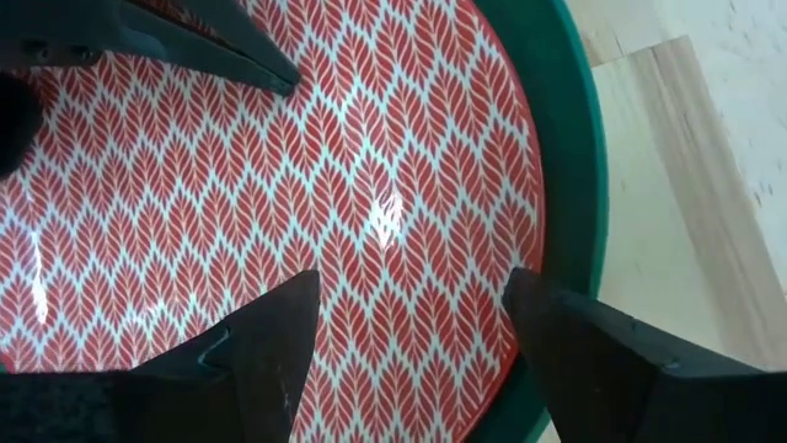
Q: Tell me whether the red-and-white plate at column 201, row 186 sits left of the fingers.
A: Yes.
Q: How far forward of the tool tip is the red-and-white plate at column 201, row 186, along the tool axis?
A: Around 50 millimetres forward.
